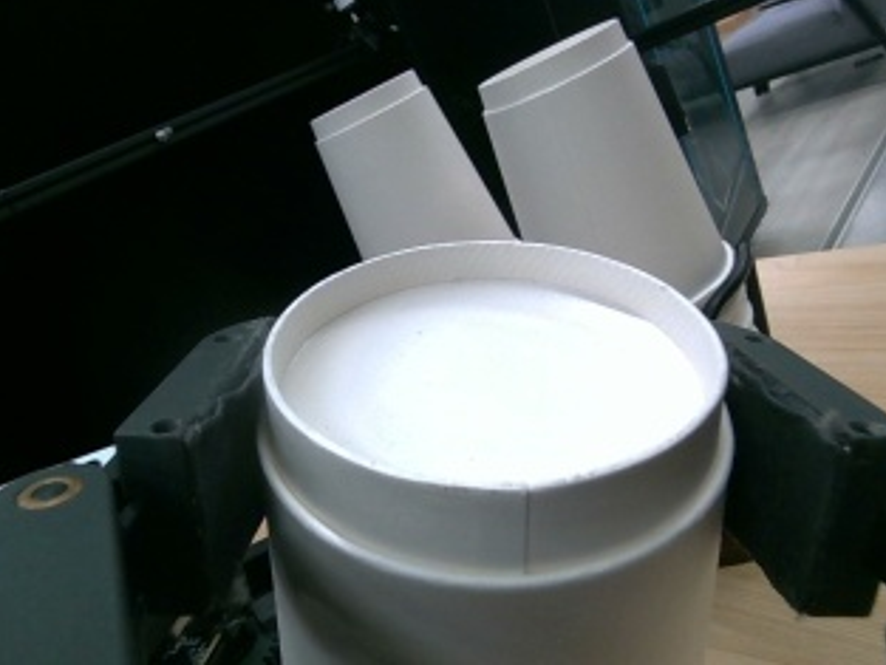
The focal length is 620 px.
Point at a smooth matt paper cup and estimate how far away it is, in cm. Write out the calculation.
Pixel: (496, 440)
Edge pixels: (261, 452), (731, 452)
Size in pixels = 731 - 261 = 470 px
Real size ~ 6.1 cm
Depth = focal length * real size / size in pixels = 620 * 6.1 / 470 = 8.0 cm
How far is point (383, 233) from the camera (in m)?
0.313
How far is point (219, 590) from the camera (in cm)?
7.4
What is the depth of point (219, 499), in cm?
7.4
